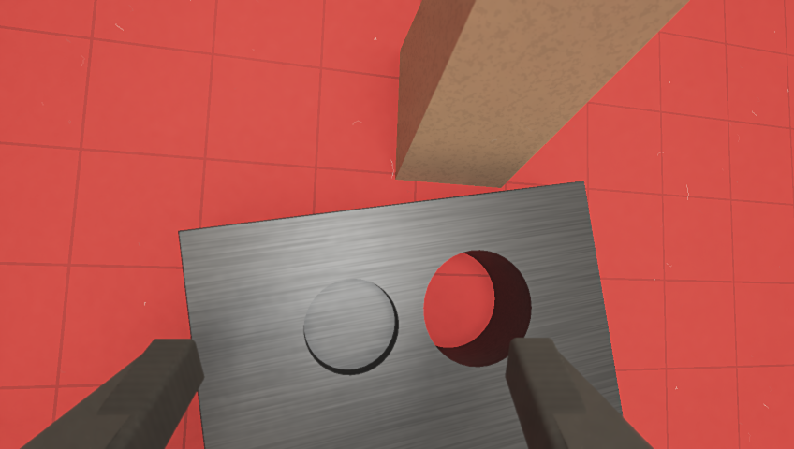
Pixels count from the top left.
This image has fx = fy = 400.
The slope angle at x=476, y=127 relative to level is 73 deg.
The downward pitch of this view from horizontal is 77 deg.
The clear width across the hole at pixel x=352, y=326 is 0.033 metres.
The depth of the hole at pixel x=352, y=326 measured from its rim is 0.007 metres.
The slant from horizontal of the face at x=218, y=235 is 0 deg.
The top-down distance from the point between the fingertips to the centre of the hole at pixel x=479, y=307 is 0.051 metres.
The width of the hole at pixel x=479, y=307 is 0.043 metres.
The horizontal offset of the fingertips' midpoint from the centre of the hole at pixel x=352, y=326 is 0.004 metres.
